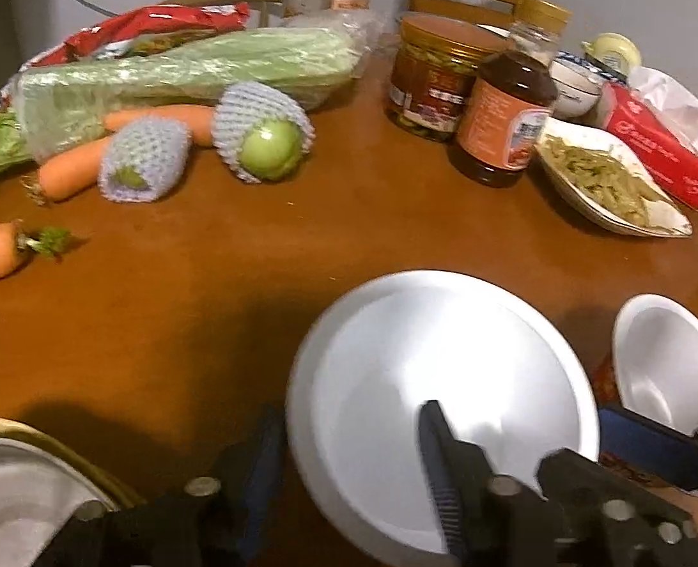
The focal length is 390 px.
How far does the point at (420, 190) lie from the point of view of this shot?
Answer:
~272 millimetres
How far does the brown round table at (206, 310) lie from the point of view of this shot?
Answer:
~189 millimetres
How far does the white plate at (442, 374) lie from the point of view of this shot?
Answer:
~159 millimetres
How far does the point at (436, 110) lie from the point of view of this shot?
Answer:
~297 millimetres
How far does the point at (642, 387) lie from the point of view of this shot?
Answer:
~180 millimetres
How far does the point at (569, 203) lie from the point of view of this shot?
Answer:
~286 millimetres
